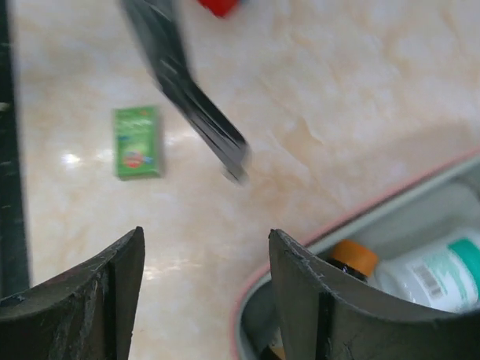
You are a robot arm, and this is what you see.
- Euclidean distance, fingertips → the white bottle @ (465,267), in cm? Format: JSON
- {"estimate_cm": 17.1}
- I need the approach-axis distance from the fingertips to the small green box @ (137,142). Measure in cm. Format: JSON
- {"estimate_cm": 12.9}
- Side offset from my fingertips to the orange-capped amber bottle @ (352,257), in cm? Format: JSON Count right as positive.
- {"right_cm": 9.4}
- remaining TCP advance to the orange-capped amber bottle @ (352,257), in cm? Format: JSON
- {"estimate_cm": 2.9}
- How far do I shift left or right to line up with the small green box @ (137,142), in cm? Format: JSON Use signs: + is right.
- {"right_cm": -6.0}
